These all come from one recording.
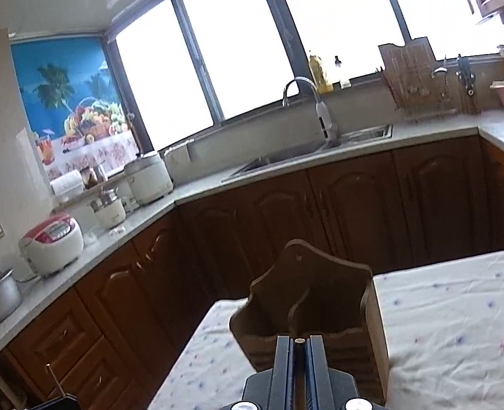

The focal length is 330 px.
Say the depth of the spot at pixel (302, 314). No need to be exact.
31 cm

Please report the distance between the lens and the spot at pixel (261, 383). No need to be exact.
9 cm

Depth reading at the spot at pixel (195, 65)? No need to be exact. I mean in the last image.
212 cm

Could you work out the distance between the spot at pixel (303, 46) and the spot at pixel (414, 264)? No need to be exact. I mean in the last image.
140 cm

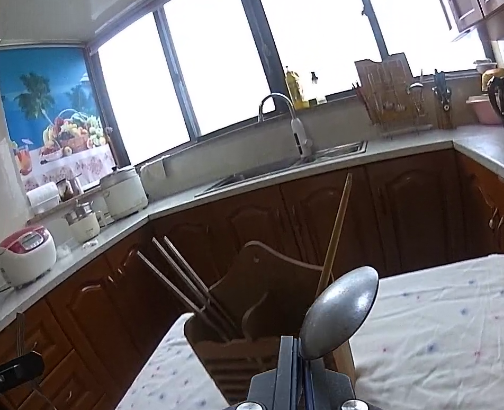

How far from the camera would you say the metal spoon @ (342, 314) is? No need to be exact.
9 cm

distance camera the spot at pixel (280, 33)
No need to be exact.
183 cm

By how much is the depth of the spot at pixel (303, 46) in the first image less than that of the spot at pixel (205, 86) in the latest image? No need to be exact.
29 cm

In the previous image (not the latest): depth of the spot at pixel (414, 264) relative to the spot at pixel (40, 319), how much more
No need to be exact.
37 cm

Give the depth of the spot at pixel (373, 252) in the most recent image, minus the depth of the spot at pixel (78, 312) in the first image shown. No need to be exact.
23 cm

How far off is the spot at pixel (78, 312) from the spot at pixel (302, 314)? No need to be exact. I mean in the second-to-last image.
106 cm

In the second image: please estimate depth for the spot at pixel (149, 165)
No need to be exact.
215 cm

